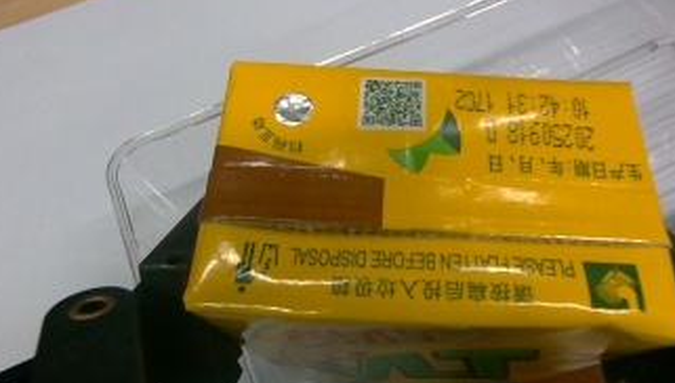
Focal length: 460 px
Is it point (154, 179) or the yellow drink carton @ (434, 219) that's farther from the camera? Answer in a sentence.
Out of point (154, 179) and the yellow drink carton @ (434, 219), the one further from the camera is point (154, 179).
